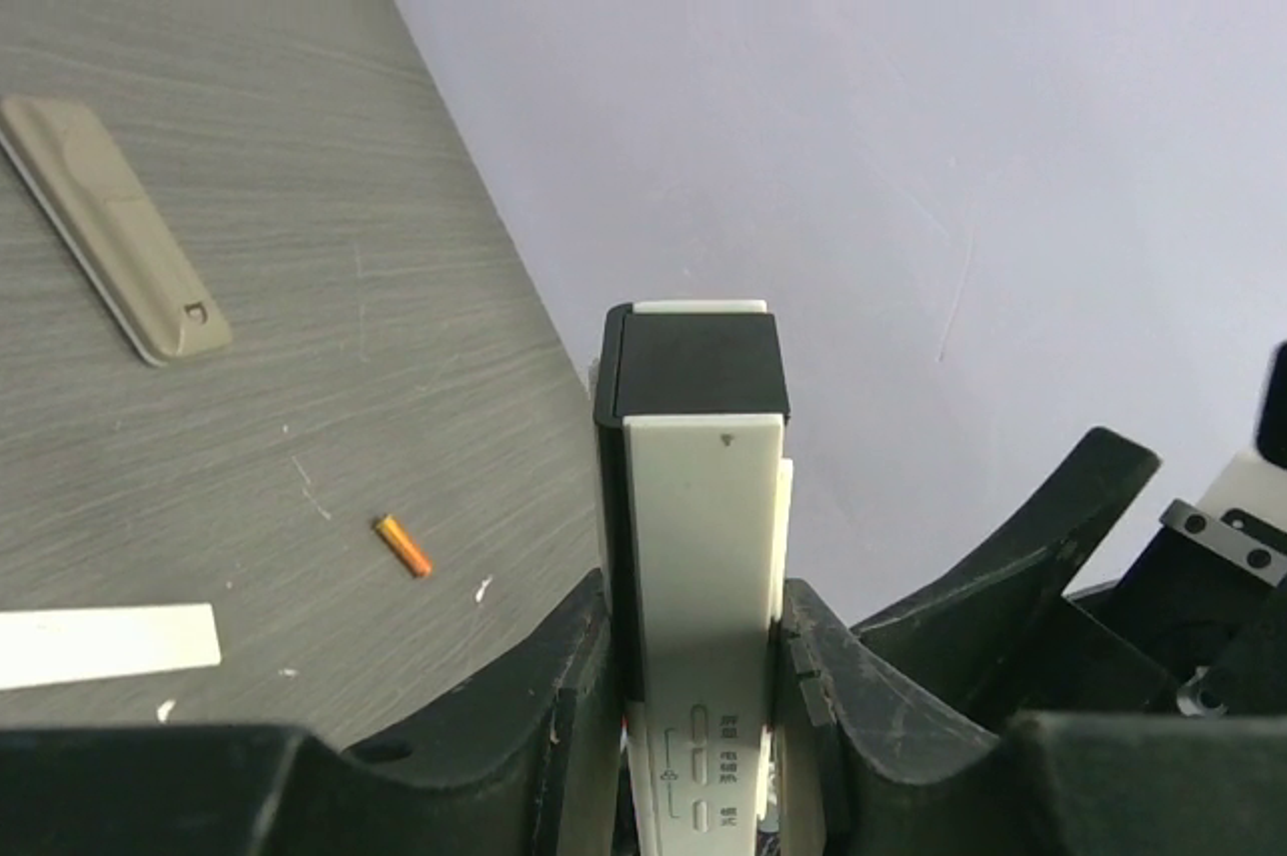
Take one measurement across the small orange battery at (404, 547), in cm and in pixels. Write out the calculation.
Actual size ~ 4.8 cm
Edges: (378, 516), (429, 577)
Size in the image = sqrt((429 - 378)**2 + (577 - 516)**2) = 80 px
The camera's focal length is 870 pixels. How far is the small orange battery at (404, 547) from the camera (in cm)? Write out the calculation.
Distance = focal length * actual size / size in the image = 870 * 4.8 / 80 = 52.2 cm
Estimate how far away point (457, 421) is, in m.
0.62
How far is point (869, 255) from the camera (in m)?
0.76
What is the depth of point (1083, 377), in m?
0.75
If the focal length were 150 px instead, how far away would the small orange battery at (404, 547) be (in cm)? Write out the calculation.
Distance = focal length * actual size / size in the image = 150 * 4.8 / 80 = 9.0 cm
